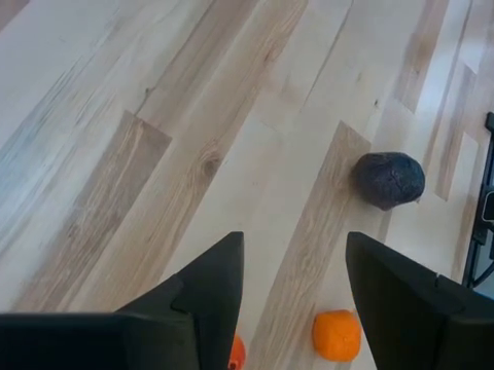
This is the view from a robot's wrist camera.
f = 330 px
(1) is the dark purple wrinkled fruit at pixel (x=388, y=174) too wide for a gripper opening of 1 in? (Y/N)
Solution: Y
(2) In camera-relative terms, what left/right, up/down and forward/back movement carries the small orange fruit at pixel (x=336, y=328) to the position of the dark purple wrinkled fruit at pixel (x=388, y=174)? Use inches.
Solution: 2.1 to the right, 5.1 up and 1.2 forward
